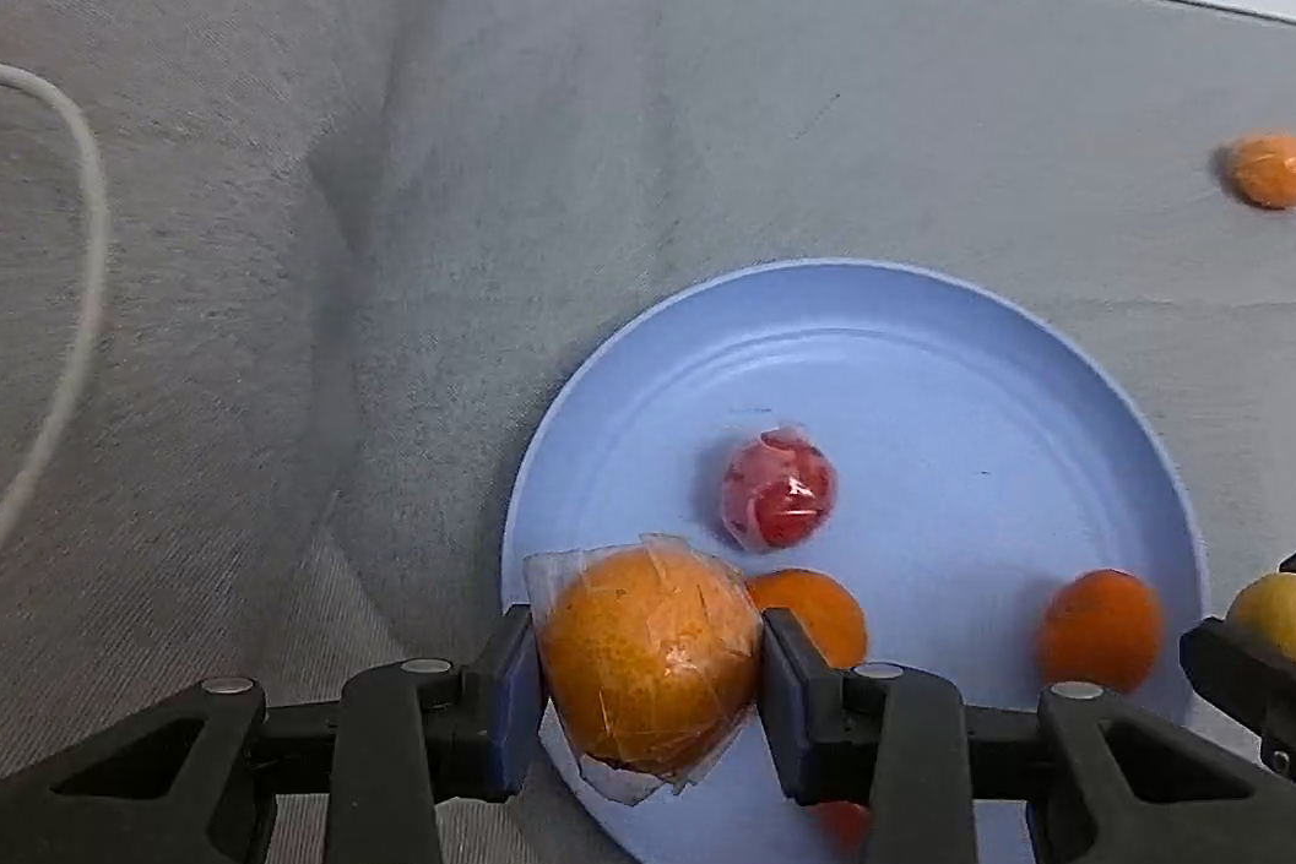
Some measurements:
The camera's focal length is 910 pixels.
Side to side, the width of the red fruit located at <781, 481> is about 3.2 cm.
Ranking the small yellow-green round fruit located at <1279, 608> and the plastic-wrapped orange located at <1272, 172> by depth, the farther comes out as the plastic-wrapped orange.
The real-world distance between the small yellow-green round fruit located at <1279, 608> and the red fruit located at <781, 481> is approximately 13.1 cm.
